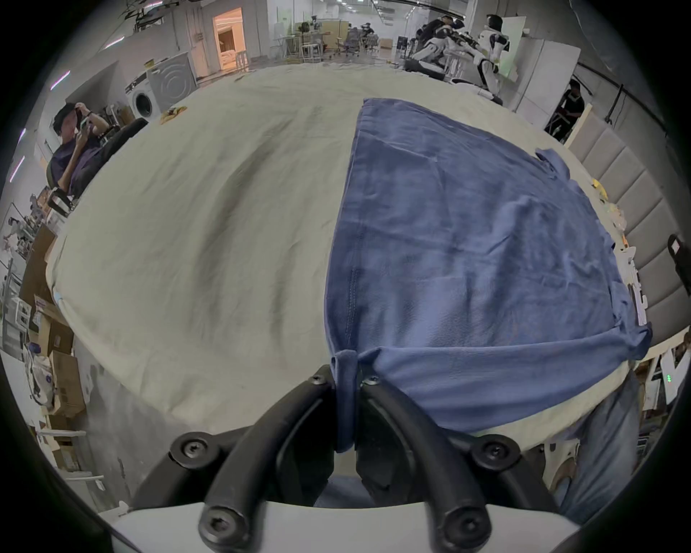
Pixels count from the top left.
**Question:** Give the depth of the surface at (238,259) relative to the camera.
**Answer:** ~5.5 in

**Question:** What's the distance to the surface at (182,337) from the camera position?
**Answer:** ~4.3 in

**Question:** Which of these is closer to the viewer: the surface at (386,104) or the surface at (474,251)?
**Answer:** the surface at (474,251)

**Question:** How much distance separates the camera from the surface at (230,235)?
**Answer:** ~5.8 in

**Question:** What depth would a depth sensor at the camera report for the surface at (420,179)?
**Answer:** ~7.2 in

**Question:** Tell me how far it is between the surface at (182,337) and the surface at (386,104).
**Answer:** ~16.7 in

